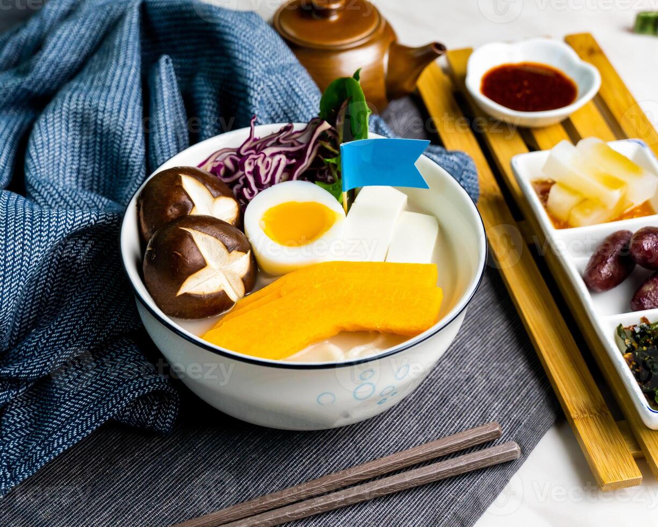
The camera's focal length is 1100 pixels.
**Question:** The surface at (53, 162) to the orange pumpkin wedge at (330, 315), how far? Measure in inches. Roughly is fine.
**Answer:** 8 in or so.

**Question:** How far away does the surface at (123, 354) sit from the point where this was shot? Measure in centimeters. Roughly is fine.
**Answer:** The camera is 54 cm from the surface at (123, 354).

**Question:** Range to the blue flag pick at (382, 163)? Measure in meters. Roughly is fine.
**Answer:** It's roughly 0.54 m from the lens.

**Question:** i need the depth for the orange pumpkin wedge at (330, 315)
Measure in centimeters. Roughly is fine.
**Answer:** I'd say 49 cm.

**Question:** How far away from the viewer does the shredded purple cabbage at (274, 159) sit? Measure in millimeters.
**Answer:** I'd say 561 mm.

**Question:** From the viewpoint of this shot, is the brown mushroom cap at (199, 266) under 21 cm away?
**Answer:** no

